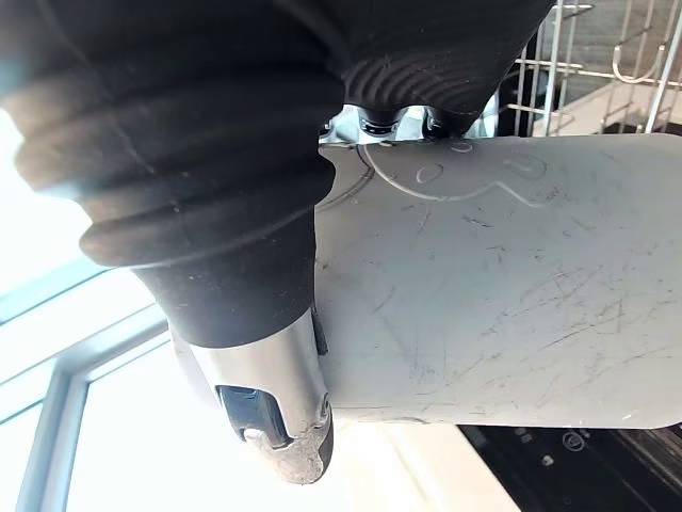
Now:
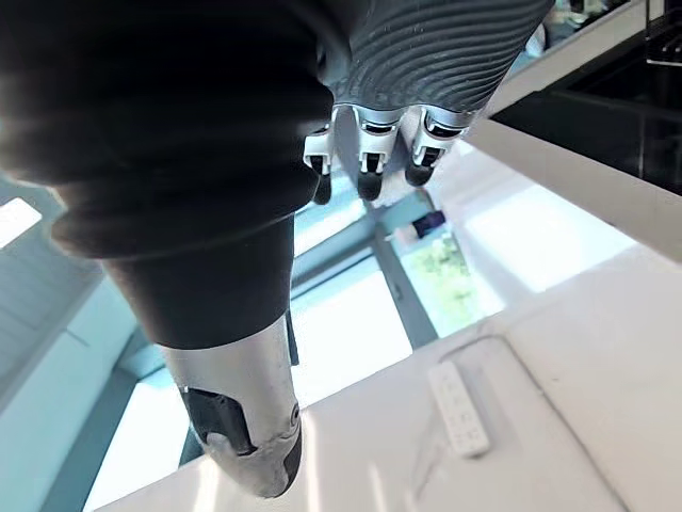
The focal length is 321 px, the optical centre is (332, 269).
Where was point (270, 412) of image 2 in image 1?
on the gripper
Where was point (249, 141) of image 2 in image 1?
on the gripper
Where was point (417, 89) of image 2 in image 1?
on the gripper
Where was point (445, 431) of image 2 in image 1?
out of view
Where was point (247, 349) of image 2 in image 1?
on the gripper
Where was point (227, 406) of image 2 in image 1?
on the gripper
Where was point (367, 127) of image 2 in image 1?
on the gripper
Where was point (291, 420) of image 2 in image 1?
on the gripper
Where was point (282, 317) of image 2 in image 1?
on the gripper
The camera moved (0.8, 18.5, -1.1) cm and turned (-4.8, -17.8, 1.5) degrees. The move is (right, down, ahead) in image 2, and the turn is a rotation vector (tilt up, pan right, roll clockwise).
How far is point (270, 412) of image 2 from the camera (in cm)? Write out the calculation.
In image 1: it moves with the camera, so can't triangulate
Depth by eye ≈ 7.2 cm
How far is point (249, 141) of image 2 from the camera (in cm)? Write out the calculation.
In image 1: it moves with the camera, so can't triangulate
Depth by eye ≈ 5.1 cm
